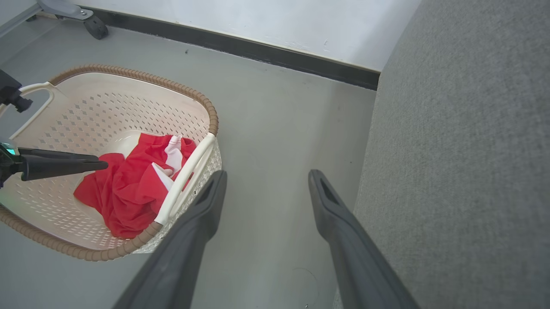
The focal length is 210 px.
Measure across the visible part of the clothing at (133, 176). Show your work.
Physical size ≈ 17.3 cm
Edges: (104, 219), (162, 136)
Size in pixels = √((162 − 104)² + (219 − 136)²) = 101 px
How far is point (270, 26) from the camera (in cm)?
45.2
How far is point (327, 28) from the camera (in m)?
0.41
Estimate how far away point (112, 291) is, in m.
0.32
